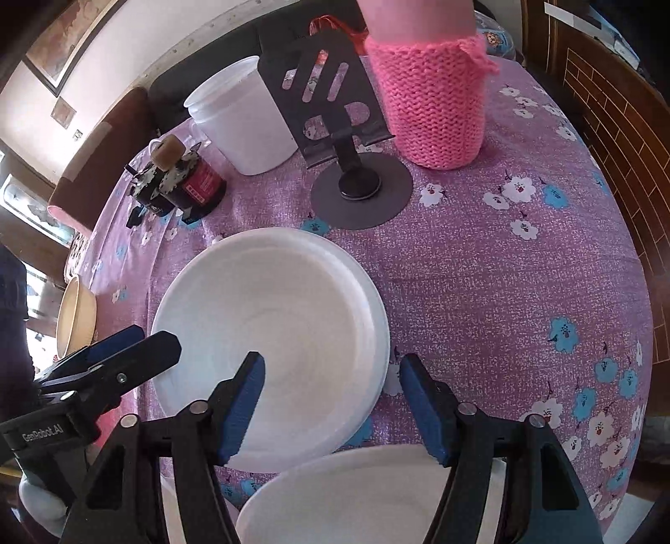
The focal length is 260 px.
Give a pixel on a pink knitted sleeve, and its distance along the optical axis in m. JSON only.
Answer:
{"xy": [436, 104], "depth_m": 0.117}

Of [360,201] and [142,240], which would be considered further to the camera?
[142,240]

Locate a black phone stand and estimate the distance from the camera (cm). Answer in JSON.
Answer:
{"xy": [356, 184], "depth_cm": 19.4}

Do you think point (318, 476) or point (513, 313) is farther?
point (513, 313)

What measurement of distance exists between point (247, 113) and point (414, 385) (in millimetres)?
230

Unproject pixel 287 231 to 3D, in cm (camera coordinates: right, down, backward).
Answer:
(-2.4, -3.3, -14.3)

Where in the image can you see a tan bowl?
(76, 318)

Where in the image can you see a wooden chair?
(607, 125)

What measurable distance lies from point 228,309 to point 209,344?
0.027m

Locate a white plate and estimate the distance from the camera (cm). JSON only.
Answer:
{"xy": [356, 498], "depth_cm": 9.0}

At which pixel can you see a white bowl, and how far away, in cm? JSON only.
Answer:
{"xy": [268, 318], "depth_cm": 16.2}

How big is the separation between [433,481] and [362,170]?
216 mm

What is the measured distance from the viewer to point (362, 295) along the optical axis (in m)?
0.124

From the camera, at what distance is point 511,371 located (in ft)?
0.377

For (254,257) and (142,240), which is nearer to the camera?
(254,257)

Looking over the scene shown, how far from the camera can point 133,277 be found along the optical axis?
0.267m

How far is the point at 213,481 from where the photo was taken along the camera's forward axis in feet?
0.151

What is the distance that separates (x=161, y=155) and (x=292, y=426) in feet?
0.826

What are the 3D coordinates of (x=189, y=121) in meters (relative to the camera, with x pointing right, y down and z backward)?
(-0.303, -0.357, -0.401)

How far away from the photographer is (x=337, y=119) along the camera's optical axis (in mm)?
134

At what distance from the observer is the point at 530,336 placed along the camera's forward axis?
4.52 inches

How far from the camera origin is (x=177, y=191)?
210 mm

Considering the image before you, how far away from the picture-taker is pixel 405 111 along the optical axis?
133mm
